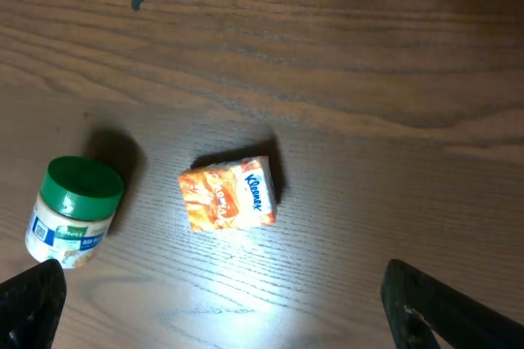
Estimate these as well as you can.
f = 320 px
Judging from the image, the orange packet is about 0.07 metres long.
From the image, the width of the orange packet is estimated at 0.05 metres.
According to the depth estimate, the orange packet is 0.25 metres from the camera.
